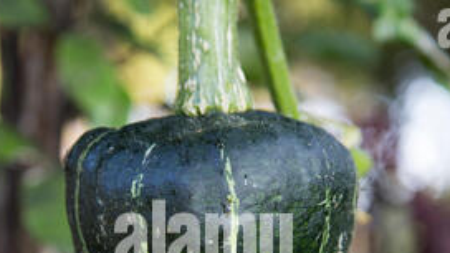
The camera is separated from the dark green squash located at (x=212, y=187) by 34.9cm.
